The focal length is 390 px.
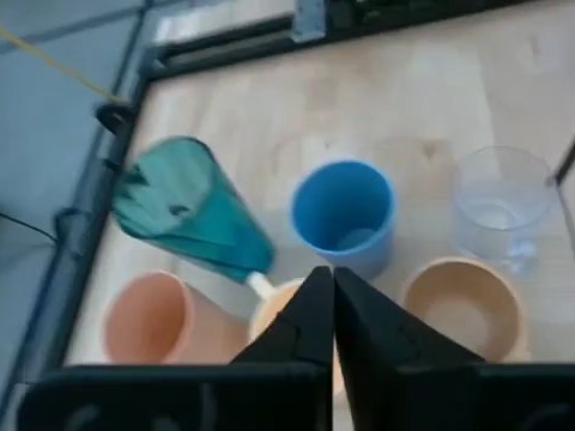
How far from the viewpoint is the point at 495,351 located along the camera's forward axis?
28.3 cm

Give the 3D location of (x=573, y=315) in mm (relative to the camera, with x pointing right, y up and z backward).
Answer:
(230, -81, -303)

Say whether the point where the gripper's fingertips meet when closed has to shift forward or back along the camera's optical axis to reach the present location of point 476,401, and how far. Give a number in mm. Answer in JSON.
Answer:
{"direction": "back", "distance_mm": 73}

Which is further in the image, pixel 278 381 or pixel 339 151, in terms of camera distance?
pixel 339 151

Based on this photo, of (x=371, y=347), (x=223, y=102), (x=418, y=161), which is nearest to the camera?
(x=371, y=347)

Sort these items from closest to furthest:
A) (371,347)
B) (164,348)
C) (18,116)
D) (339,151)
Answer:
1. (371,347)
2. (164,348)
3. (339,151)
4. (18,116)

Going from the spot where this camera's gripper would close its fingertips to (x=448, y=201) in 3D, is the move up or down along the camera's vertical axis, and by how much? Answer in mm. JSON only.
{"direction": "up", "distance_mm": 34}

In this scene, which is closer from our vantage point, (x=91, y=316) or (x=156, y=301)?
(x=156, y=301)

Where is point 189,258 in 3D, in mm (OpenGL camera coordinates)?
(-81, -35, -322)

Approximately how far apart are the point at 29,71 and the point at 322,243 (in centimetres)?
308.3

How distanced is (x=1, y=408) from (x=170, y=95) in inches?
59.81

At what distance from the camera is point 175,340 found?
1.107 ft

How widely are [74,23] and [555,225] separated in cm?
335.4

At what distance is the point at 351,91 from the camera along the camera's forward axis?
0.55 m

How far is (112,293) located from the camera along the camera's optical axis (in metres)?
0.52

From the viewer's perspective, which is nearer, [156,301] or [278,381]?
[278,381]

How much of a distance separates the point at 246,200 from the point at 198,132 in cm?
16.6

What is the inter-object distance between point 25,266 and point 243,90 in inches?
65.66

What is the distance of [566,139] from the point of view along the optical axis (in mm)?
414

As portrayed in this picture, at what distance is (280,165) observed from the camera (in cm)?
52.6

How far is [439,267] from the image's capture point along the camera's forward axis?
0.30 metres

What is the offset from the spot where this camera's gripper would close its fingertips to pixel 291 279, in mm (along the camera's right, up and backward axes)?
(-8, -46, -289)

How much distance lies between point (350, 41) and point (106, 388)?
2.077 feet

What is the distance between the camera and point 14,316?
65.19 inches

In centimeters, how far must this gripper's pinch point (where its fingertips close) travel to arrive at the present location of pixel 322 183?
22.5

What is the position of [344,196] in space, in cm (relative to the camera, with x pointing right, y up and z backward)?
(5.1, 1.7, -34.7)

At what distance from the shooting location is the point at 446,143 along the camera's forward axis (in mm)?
459
